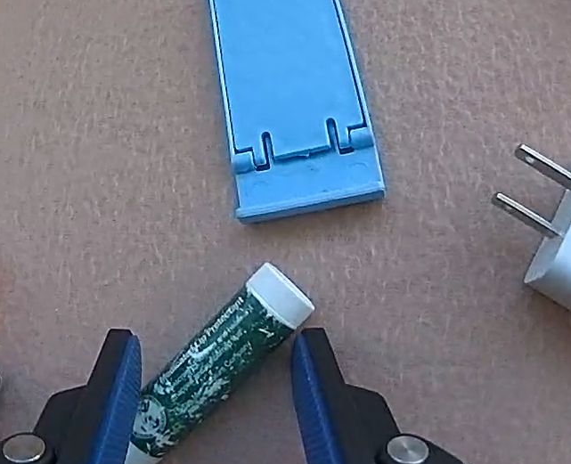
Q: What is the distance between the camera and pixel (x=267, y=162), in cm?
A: About 13.6 cm
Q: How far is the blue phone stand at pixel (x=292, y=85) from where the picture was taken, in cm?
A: About 13.6 cm
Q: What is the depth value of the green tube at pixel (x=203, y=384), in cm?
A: About 11.8 cm
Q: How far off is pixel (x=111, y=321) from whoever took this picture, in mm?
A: About 138 mm
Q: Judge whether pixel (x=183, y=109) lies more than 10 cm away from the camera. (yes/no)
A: Yes
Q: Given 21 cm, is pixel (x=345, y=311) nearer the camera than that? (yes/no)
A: Yes
